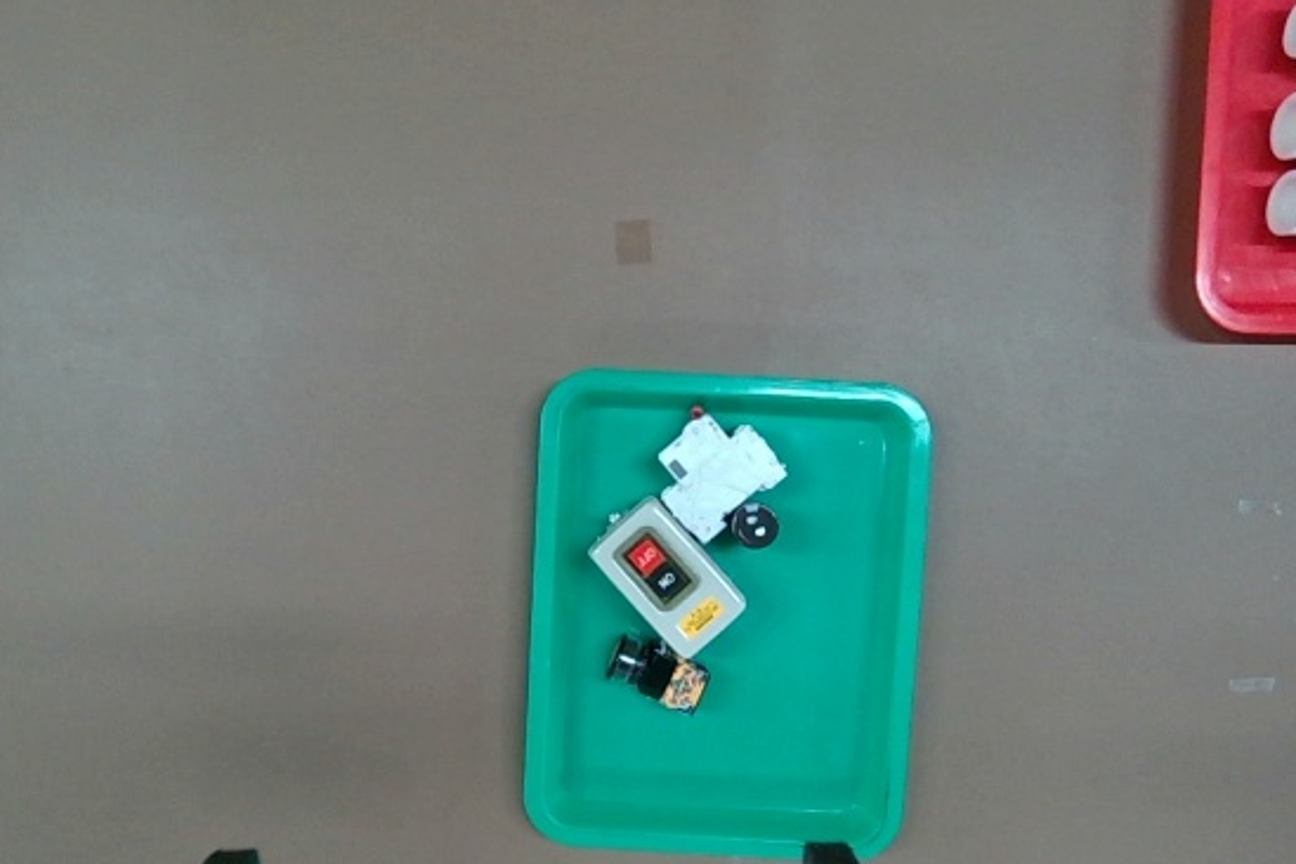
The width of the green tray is 25.9 cm.
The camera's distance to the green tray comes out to 65.3 cm.
